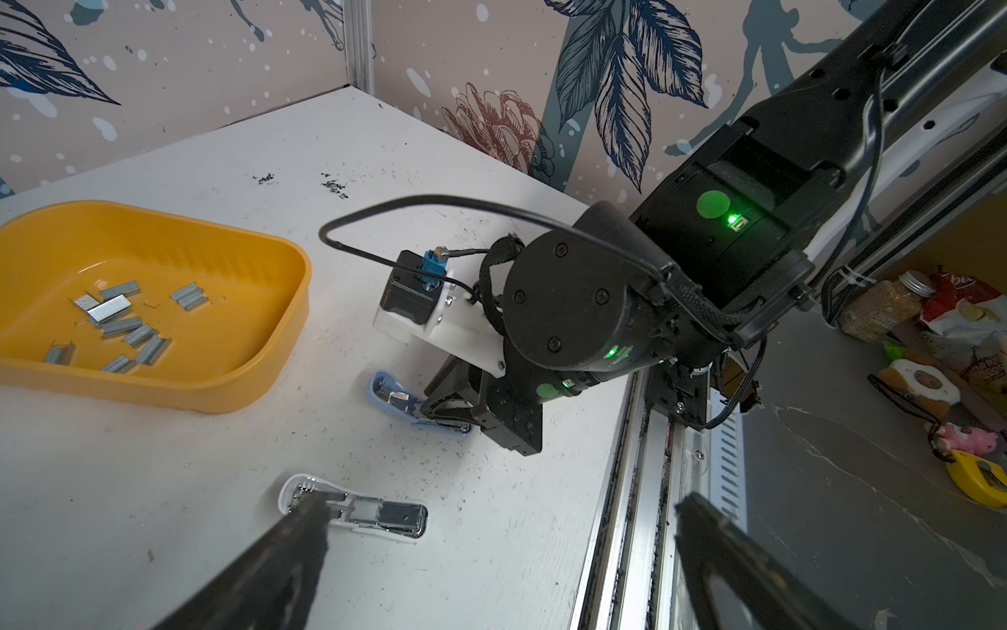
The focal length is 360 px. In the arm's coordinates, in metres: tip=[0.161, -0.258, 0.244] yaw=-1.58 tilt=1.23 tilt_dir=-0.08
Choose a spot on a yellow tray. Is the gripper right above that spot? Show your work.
Yellow tray: pixel (249, 261)
Where the gripper would land: (432, 613)
Gap right in the picture ≈ -0.226 m
Gap up in the picture ≈ 0.266 m
Picture right, in the arm's axes = (cos(yaw), sin(yaw)) = (cos(-1.58), sin(-1.58)) = (-0.009, -1.000)
Picture up, in the arm's axes = (-sin(yaw), cos(yaw)) = (1.000, -0.009)
Move = gap right × picture right + gap up × picture up = -0.226 × (-0.009, -1.000) + 0.266 × (1.000, -0.009) = (0.268, 0.224) m
Goal = tip + move = (0.161, -0.258) + (0.268, 0.224) = (0.429, -0.034) m
Distance to move = √(0.268² + 0.224²) = 0.349 m
Lined up (within 0.02 m)? 0.349 ≥ 0.02, so no
